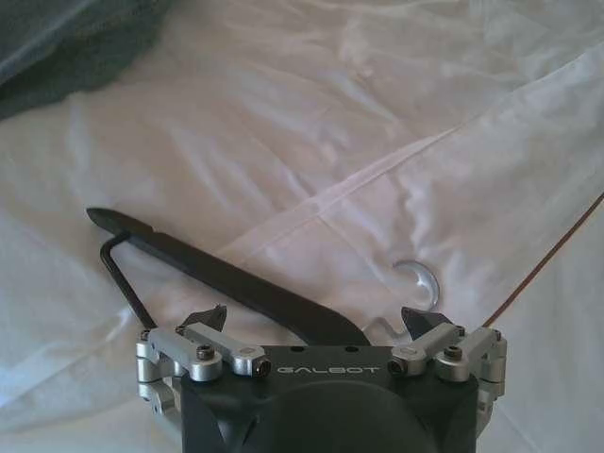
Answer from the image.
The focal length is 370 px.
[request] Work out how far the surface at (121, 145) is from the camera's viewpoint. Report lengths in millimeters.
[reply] 359 mm
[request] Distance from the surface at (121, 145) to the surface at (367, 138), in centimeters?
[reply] 27.0 cm
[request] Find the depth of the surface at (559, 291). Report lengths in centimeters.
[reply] 35.9 cm
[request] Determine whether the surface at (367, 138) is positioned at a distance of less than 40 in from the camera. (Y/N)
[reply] Y
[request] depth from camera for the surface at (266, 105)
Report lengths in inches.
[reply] 16.8 in
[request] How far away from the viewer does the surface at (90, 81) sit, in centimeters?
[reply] 37.8 cm
